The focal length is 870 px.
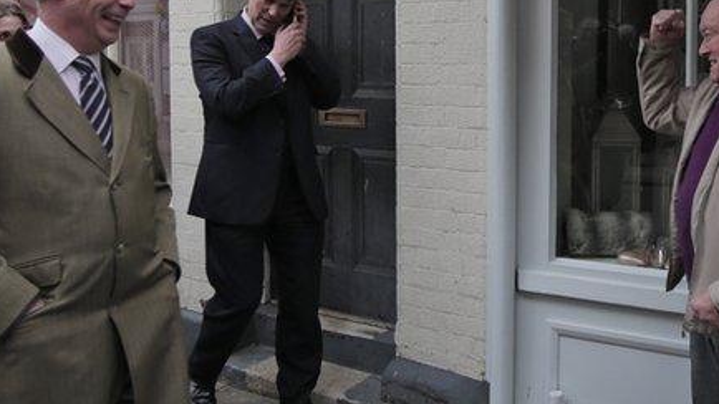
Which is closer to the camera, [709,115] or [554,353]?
[709,115]

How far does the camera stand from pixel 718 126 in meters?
2.56

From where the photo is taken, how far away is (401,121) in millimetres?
3899

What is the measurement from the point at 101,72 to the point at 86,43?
11cm

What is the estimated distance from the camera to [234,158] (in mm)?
3639

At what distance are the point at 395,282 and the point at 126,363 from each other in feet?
7.42

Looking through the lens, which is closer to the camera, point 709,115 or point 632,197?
point 709,115

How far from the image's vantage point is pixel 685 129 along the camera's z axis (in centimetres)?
288

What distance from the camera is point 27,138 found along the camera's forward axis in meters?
2.10

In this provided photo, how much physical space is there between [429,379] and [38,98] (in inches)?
90.9

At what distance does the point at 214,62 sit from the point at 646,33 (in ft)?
5.76

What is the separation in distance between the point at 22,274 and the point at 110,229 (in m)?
0.22

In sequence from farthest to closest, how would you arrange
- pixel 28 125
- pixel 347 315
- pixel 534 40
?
pixel 347 315 > pixel 534 40 > pixel 28 125

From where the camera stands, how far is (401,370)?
399 centimetres

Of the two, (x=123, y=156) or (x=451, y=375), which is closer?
(x=123, y=156)

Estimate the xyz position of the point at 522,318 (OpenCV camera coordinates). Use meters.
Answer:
(0.68, 0.49, 3.60)

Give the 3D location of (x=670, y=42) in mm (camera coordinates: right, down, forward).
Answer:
(1072, -552, 2944)

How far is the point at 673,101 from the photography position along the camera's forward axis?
118 inches

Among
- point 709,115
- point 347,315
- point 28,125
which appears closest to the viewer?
point 28,125

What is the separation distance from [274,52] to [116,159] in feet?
4.46

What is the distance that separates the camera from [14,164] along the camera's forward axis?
2.09m

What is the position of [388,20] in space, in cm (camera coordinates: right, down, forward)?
(14, -89, 425)

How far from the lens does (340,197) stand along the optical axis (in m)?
4.55
